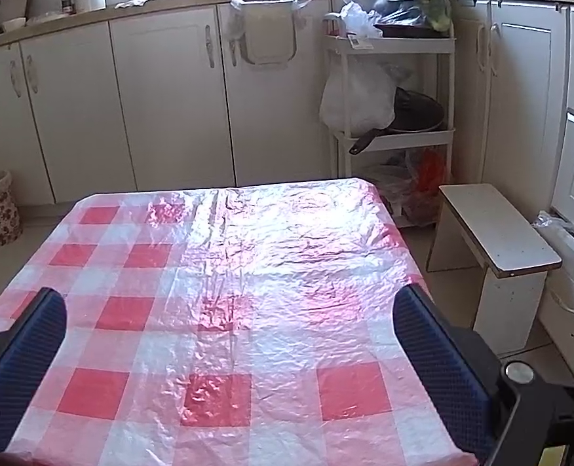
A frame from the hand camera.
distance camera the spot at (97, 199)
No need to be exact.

Roughly 0.63 m.

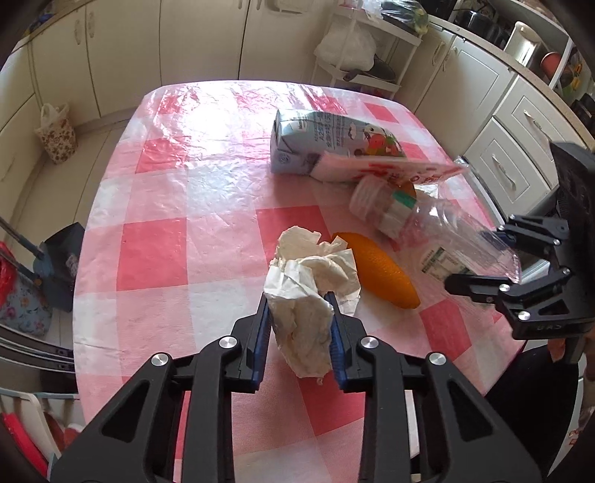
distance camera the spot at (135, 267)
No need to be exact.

Roughly 0.13 m.

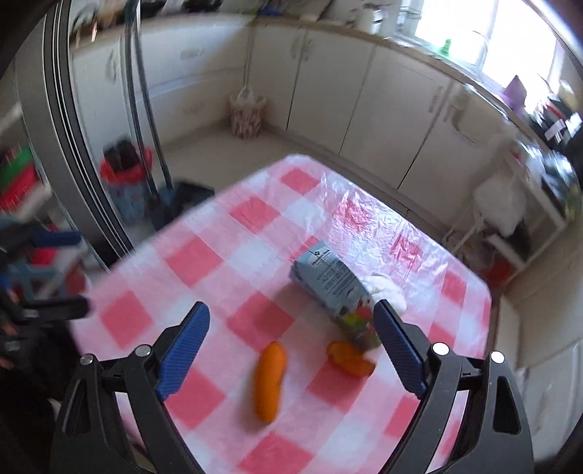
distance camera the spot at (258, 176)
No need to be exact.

Roughly 0.37 m.

